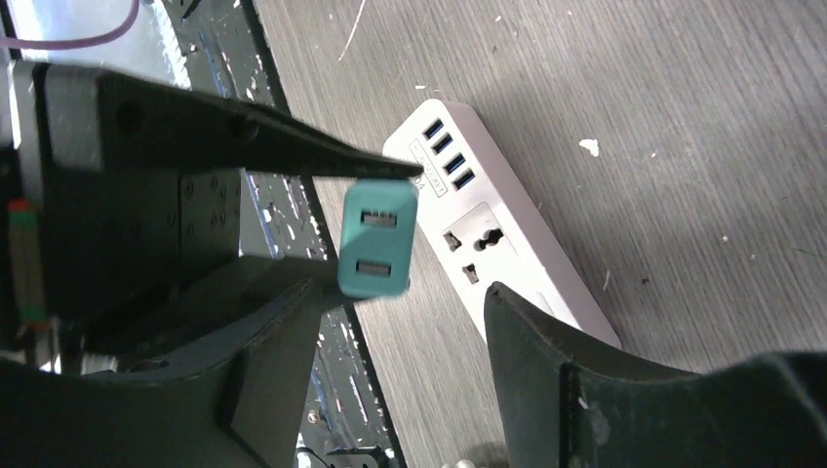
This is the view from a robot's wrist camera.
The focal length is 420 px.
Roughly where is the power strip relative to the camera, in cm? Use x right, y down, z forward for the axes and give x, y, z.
4.0, -0.1, 20.9
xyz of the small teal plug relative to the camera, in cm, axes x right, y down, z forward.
-0.9, -1.3, 14.5
